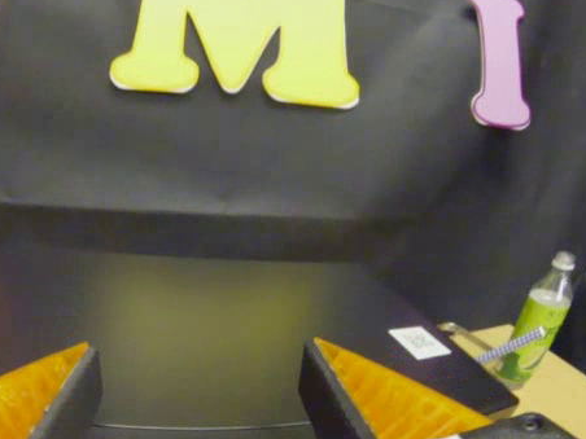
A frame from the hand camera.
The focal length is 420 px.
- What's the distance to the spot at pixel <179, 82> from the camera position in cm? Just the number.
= 50
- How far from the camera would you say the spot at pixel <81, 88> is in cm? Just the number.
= 45
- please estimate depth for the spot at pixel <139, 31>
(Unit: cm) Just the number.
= 47
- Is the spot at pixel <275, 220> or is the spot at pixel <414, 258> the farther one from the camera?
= spot at pixel <414, 258>
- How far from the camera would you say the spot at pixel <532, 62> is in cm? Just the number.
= 72
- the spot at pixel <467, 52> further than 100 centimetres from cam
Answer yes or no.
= No.
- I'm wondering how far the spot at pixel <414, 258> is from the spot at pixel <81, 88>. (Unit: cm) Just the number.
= 57
